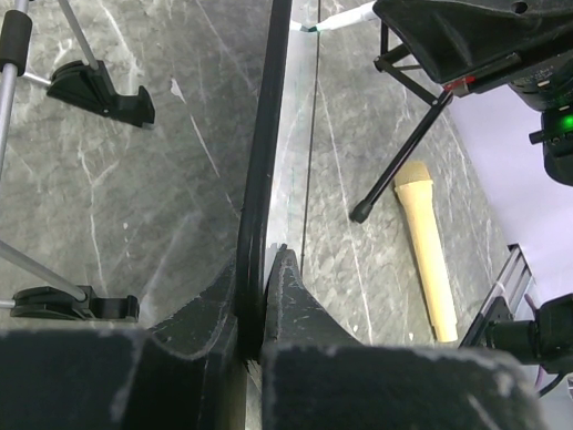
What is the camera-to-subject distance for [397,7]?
0.242 metres

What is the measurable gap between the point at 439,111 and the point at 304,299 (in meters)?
0.448

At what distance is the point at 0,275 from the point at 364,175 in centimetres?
41.2

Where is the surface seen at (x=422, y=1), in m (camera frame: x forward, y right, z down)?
(0.239, 0.076, -0.119)

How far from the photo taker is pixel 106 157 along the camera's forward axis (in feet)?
1.030

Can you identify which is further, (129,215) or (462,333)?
(462,333)

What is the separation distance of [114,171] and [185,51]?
0.147 metres

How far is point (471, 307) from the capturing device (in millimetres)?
663

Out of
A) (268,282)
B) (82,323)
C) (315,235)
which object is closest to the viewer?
(268,282)

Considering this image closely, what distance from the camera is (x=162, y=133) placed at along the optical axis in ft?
1.163

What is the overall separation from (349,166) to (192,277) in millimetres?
268

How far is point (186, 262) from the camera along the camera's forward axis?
33.9 centimetres

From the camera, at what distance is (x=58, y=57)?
1.010 feet

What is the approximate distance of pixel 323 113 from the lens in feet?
1.721

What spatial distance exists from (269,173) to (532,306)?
3.019 feet

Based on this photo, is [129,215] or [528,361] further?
[528,361]

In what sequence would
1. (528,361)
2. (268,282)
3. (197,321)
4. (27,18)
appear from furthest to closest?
(528,361)
(27,18)
(268,282)
(197,321)

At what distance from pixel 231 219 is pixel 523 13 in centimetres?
25.7

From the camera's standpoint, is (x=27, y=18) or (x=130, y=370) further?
(x=27, y=18)

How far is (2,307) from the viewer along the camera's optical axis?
245 mm

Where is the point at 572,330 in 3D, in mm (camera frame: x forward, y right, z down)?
(555, 364, 147)

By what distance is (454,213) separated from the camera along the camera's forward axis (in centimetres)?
71.4

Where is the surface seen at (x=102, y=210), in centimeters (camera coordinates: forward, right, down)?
(30.2, -13.0, -0.4)
